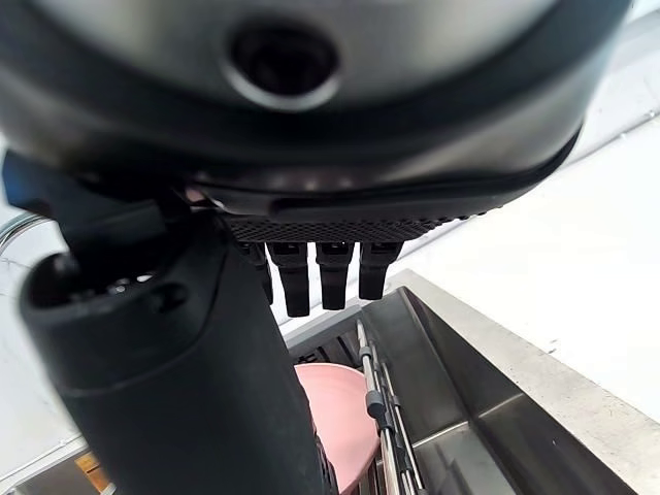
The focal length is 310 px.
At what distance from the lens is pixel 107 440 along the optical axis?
2.19 inches

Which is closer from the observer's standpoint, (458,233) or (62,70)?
(62,70)

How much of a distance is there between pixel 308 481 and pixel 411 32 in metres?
0.097

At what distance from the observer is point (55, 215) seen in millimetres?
53

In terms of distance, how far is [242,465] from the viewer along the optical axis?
64 mm

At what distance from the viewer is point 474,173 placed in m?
0.066

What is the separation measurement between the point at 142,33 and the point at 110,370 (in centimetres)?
5.1

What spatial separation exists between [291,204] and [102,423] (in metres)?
0.053

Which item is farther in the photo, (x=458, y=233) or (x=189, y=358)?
(x=458, y=233)

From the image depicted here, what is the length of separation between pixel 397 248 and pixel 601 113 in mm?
570

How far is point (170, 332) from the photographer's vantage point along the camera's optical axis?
0.172 ft

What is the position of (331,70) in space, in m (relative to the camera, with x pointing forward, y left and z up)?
(0.050, 0.000, 0.030)

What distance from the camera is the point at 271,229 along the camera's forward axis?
8.1 cm

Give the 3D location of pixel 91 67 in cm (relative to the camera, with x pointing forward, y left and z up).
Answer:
(4.5, 3.4, 2.8)

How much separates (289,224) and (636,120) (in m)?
0.664

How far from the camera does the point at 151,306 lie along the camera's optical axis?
0.051 m

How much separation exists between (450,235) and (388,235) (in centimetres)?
44.7

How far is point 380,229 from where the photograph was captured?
0.084 metres

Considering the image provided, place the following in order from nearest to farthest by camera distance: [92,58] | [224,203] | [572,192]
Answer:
[92,58] < [224,203] < [572,192]

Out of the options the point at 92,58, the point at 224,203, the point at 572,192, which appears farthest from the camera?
the point at 572,192

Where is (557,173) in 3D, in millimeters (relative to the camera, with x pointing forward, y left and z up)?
(484, -353, 133)

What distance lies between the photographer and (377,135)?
0.056 m

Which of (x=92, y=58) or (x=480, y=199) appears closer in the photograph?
(x=92, y=58)
